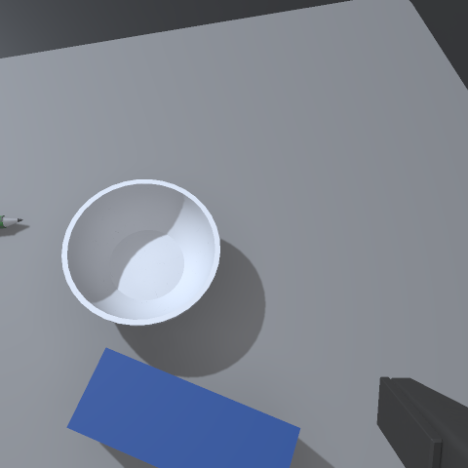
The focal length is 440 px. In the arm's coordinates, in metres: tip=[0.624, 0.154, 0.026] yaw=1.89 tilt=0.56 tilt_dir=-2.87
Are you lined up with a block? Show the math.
Block: pixel (176, 420)
Spot straight below the gripper: (187, 412)
Offset right in the picture ~ -0.005 m
Offset up in the picture ~ -0.003 m
Picture right, in the arm's axes = (cos(yaw), sin(yaw)) = (cos(1.89), sin(1.89)) = (-0.314, 0.949)
Picture up, in the arm's axes = (-sin(yaw), cos(yaw)) = (-0.949, -0.314)
Move = offset right * picture right + offset up * picture up = -0.005 * (-0.314, 0.949) + (-0.003) * (-0.949, -0.314) = (0.004, -0.004) m
New position = tip + move = (0.624, 0.154) + (0.004, -0.004) = (0.628, 0.150) m
Length of the move = sqrt(0.004**2 + (-0.004)**2) = 0.006 m
Lined up (within 0.02 m)? 0.006 < 0.02, so yes
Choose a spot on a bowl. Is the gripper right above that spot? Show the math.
Bowl: pixel (140, 253)
Spot straight below the gripper: (187, 412)
Offset right in the picture ~ -0.033 m
Offset up in the picture ~ 0.094 m
Picture right, in the arm's axes = (cos(yaw), sin(yaw)) = (cos(1.89), sin(1.89)) = (-0.314, 0.949)
Picture up, in the arm's axes = (-sin(yaw), cos(yaw)) = (-0.949, -0.314)
Move = offset right * picture right + offset up * picture up = -0.033 * (-0.314, 0.949) + 0.094 * (-0.949, -0.314) = (-0.079, -0.061) m
New position = tip + move = (0.624, 0.154) + (-0.079, -0.061) = (0.545, 0.093) m
Length of the move = sqrt((-0.079)**2 + (-0.061)**2) = 0.100 m
Lined up (within 0.02 m)? 0.100 >= 0.02, so no
